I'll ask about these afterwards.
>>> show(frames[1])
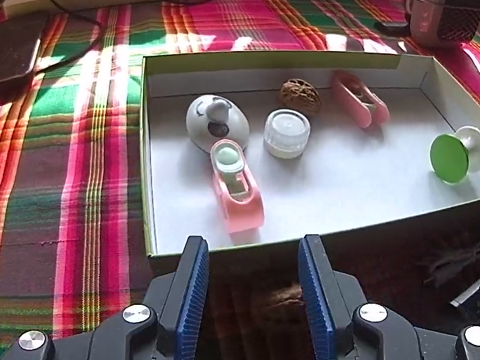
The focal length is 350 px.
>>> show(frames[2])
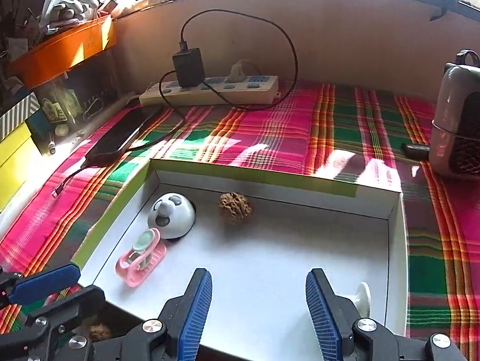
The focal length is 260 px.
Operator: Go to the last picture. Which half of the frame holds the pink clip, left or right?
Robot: Left
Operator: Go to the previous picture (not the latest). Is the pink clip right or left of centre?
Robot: Right
